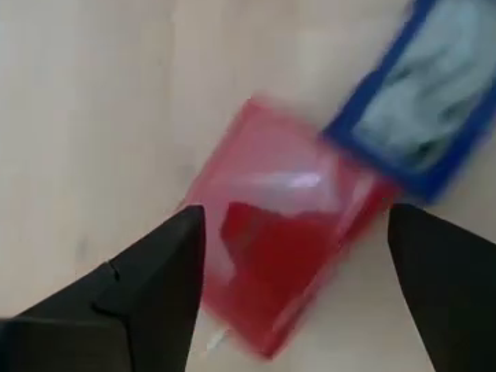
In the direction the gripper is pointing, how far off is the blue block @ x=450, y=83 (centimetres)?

1.8 centimetres

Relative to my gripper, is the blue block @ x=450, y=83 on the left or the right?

Right

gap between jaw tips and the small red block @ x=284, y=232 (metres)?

0.006 metres

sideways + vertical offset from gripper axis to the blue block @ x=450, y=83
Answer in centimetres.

4.1 centimetres right; 3.0 centimetres up

